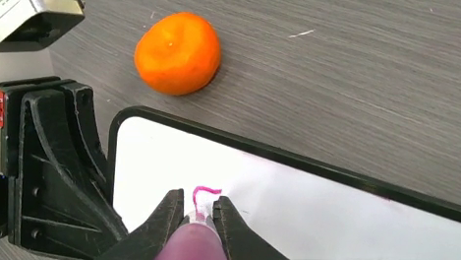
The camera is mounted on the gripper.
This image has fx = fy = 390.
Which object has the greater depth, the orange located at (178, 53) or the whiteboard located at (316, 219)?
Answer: The orange.
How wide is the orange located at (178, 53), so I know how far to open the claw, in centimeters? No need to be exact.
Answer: 8 cm.
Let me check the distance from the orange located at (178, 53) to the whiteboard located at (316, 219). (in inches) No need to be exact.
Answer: 9 in.
